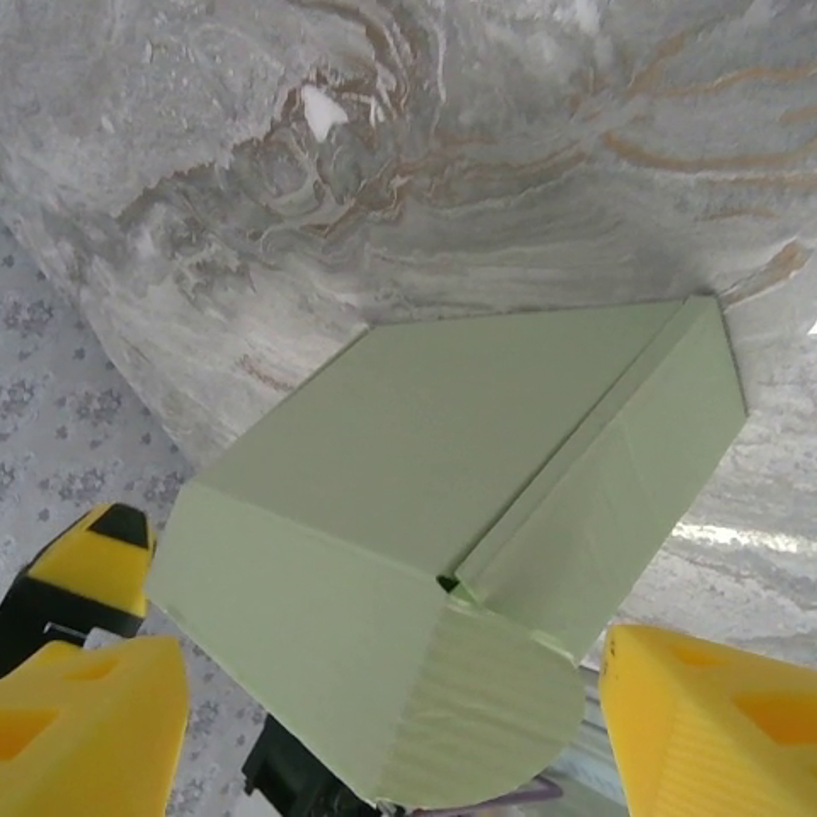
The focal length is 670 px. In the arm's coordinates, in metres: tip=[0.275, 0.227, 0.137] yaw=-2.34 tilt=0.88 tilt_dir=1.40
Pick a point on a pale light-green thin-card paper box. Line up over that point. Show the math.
Pale light-green thin-card paper box: at (404, 557)
Going straight down, the gripper lands at: (778, 256)
Gap right in the image ≈ -0.022 m
Gap up in the image ≈ -0.034 m
Image right, in the arm's axes = (cos(yaw), sin(yaw)) = (cos(-2.34), sin(-2.34)) = (-0.696, -0.718)
Image up, in the arm's axes = (-sin(yaw), cos(yaw)) = (0.718, -0.696)
Move = gap right × image right + gap up × image up = -0.022 × (-0.696, -0.718) + (-0.034) × (0.718, -0.696) = (-0.009, 0.039) m
Target = tip + move = (0.275, 0.227) + (-0.009, 0.039) = (0.266, 0.266) m
Length of the move = √((-0.009)² + 0.039²) = 0.040 m
Already lined up (within 0.02 m)? 0.040 ≥ 0.02, so no
